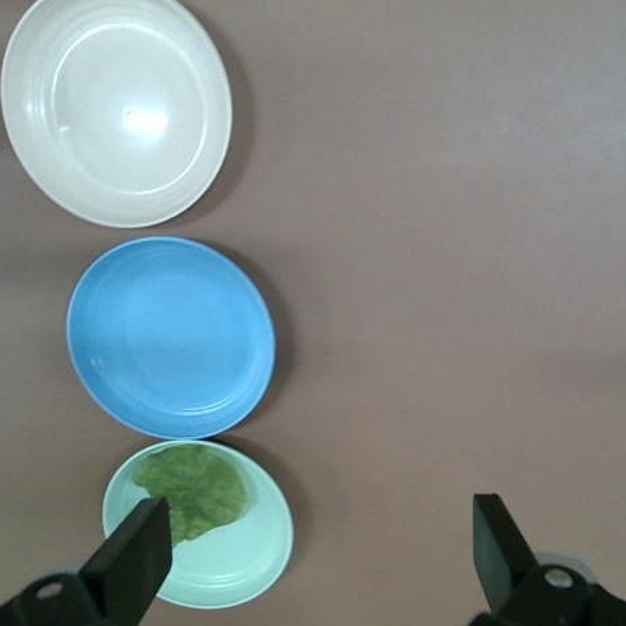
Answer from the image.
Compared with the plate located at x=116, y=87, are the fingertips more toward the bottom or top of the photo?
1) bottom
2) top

1

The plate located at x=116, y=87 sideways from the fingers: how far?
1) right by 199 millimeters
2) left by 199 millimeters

2

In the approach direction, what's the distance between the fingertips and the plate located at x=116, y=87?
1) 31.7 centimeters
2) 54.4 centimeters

1

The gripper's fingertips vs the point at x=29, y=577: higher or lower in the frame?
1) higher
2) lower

1

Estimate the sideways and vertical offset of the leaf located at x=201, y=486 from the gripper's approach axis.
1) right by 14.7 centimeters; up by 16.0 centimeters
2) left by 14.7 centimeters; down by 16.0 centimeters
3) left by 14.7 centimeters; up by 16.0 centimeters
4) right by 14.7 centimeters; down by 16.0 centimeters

2

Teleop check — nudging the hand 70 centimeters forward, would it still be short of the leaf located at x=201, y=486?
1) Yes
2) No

2

